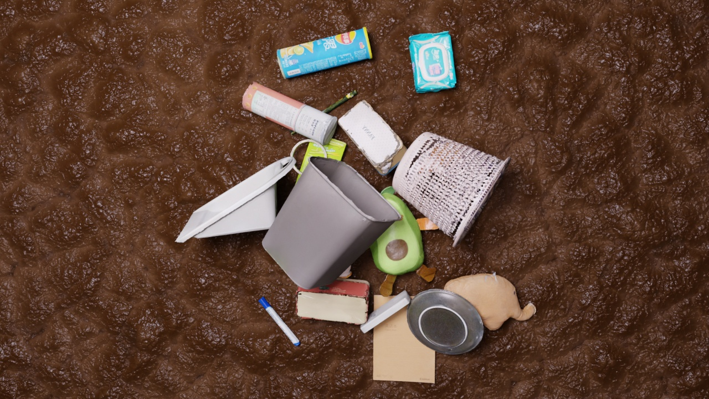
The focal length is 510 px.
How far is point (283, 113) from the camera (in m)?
1.13
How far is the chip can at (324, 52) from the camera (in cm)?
116.9
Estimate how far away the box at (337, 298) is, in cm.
118.7
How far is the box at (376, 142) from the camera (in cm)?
114.7
